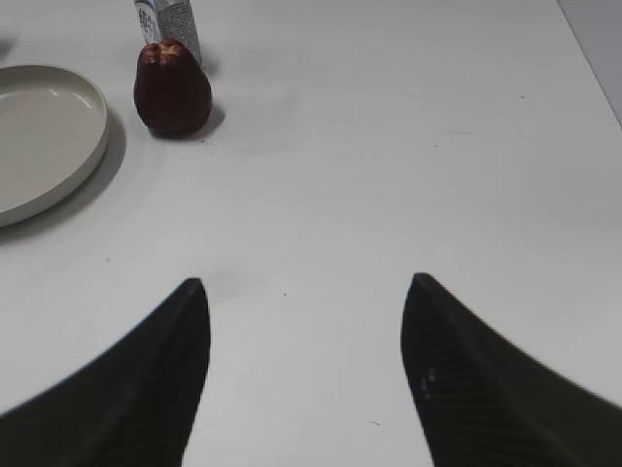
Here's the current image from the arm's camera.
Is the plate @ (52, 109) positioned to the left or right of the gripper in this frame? left
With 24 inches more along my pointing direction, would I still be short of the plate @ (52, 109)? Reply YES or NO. NO
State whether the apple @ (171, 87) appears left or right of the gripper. left
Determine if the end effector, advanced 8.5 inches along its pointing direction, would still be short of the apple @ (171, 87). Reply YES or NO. YES
